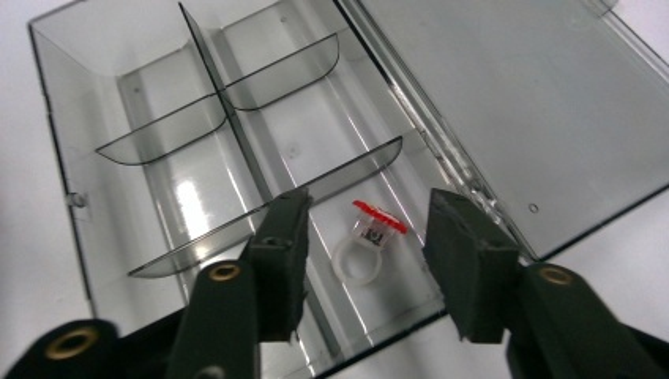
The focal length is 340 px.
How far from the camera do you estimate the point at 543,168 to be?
15.1 centimetres

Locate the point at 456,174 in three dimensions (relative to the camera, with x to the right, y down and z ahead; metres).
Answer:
(0.039, -0.005, 0.110)

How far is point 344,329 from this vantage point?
0.461ft

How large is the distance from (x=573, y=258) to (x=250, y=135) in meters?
0.155

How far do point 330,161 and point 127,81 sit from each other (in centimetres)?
12.9

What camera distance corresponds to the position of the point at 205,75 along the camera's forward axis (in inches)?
7.38

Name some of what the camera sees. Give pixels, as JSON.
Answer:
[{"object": "red-topped ring", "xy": [365, 245]}]

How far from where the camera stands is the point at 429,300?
0.458 feet

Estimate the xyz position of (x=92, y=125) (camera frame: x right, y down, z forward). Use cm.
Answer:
(-11.8, -3.1, 16.7)

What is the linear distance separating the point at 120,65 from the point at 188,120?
6.9cm

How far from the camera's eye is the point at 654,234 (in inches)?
5.45

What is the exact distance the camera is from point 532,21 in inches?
6.87

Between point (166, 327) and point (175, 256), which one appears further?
point (175, 256)

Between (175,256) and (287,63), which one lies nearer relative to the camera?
(175,256)

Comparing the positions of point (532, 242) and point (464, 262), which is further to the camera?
point (532, 242)

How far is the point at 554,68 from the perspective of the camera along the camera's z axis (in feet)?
0.540

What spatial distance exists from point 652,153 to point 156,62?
0.820ft

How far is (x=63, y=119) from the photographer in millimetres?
142
